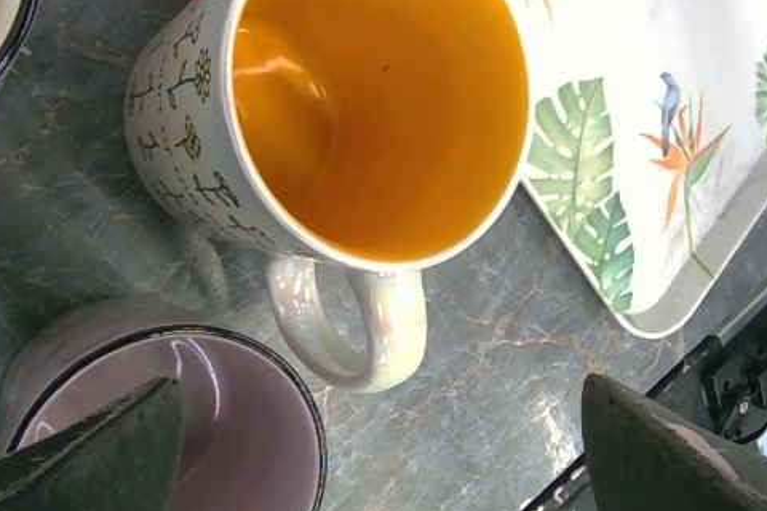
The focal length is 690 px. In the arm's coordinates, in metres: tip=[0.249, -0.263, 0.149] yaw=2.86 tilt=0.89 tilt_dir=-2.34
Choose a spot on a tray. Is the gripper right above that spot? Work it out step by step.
Tray: at (703, 21)
Where the gripper would land: (285, 350)
Offset right in the image ≈ 0.283 m
Offset up in the image ≈ 0.144 m
Image right, in the arm's axes = (cos(yaw), sin(yaw)) = (cos(2.86), sin(2.86)) = (-0.961, 0.278)
Image up, in the arm's axes = (-sin(yaw), cos(yaw)) = (-0.278, -0.961)
Move = offset right · image right + offset up · image up = 0.283 · (-0.961, 0.278) + 0.144 · (-0.278, -0.961) = (-0.312, -0.060) m
New position = tip + move = (0.249, -0.263) + (-0.312, -0.060) = (-0.063, -0.323) m
Length of the move = √((-0.312)² + (-0.060)²) = 0.318 m
Lined up (within 0.02 m)? 0.318 ≥ 0.02, so no
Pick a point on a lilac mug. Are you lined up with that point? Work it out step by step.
Lilac mug: at (125, 342)
Where the gripper would land: (285, 350)
Offset right in the image ≈ -0.042 m
Offset up in the image ≈ 0.005 m
Image right, in the arm's axes = (cos(yaw), sin(yaw)) = (cos(2.86), sin(2.86)) = (-0.961, 0.278)
Image up, in the arm's axes = (-sin(yaw), cos(yaw)) = (-0.278, -0.961)
Move = offset right · image right + offset up · image up = -0.042 · (-0.961, 0.278) + 0.005 · (-0.278, -0.961) = (0.039, -0.016) m
New position = tip + move = (0.249, -0.263) + (0.039, -0.016) = (0.288, -0.279) m
Length of the move = √(0.039² + (-0.016)²) = 0.042 m
Lined up (within 0.02 m)? 0.042 ≥ 0.02, so no
